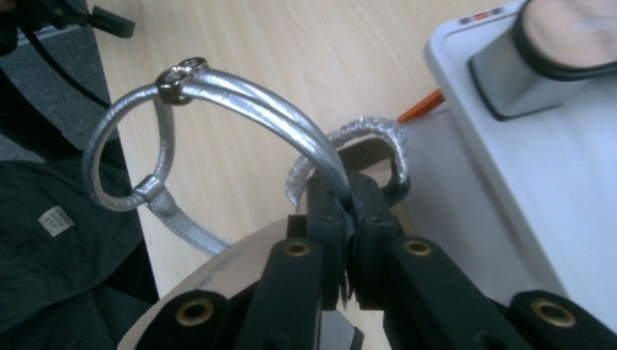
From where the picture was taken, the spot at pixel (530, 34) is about 16.9cm away.
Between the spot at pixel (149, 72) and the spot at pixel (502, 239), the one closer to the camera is the spot at pixel (502, 239).
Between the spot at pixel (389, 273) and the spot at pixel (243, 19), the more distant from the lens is the spot at pixel (243, 19).
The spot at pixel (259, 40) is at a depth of 43.2cm.
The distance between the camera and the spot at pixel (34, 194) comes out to 42.5cm.
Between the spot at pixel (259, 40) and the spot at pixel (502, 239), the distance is 39.2cm.
